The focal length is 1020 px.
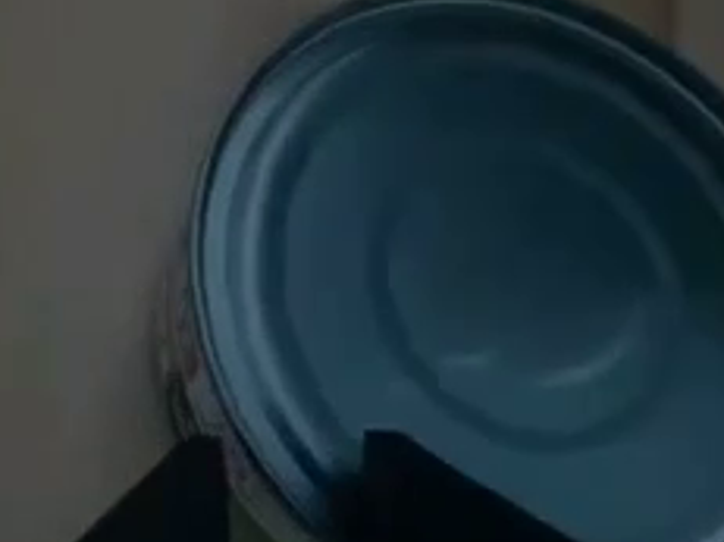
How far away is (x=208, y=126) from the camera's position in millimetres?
149

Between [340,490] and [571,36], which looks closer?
[340,490]

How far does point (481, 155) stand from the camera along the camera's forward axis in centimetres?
12.3

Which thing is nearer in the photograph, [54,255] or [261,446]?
[261,446]

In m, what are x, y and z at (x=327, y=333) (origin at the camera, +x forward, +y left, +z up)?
(0.110, 0.004, -0.007)

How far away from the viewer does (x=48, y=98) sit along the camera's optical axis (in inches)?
5.58

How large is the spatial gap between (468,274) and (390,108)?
2.1 centimetres

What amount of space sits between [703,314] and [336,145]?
4.7 centimetres

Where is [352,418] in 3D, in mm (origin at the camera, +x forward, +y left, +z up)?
(108, 1, -15)

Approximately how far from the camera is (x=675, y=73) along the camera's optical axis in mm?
130

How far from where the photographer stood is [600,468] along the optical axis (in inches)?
4.53

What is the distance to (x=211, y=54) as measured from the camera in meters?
0.153

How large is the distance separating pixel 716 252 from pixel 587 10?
3.2 cm

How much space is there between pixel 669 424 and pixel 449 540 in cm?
4.6

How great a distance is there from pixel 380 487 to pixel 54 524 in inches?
1.82

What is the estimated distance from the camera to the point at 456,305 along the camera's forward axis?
0.385 feet

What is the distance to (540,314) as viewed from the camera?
0.395ft

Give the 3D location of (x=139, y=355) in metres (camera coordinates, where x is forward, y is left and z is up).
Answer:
(0.133, 0.030, -0.011)

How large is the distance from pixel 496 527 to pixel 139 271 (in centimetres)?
7.0

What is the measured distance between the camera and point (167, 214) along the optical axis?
0.142 meters
